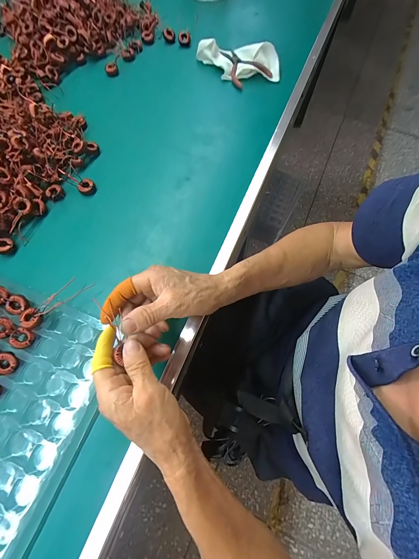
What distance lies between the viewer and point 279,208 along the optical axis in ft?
3.470

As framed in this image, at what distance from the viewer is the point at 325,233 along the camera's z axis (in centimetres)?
37.2

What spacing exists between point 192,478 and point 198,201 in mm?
369

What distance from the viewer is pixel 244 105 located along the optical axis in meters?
0.506

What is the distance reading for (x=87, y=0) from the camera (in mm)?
549

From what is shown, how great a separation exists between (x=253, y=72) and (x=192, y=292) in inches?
20.28

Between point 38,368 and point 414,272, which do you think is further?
point 38,368

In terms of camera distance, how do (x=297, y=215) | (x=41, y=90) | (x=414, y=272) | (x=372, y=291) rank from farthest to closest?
(x=297, y=215)
(x=41, y=90)
(x=372, y=291)
(x=414, y=272)

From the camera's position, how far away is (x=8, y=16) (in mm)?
552

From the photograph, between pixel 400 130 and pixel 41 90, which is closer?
pixel 41 90

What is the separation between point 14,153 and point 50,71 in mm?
240

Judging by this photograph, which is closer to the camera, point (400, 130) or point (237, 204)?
point (237, 204)

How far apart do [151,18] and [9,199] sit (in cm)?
53.6

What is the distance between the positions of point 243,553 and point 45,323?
330 millimetres

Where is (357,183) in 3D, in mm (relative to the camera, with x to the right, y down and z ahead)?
(774, -502, 1320)

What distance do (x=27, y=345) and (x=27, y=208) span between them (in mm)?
209

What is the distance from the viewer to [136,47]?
1.813 ft

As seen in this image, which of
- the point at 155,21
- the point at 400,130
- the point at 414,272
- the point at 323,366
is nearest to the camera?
the point at 414,272

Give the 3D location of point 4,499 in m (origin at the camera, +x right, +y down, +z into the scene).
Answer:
(-0.222, 0.238, 0.272)

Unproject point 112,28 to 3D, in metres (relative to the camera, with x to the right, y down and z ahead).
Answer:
(-0.216, -0.558, 0.560)

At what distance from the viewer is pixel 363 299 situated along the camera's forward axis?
263 mm

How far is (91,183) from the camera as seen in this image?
1.374 feet

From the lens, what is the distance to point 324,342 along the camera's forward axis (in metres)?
0.306
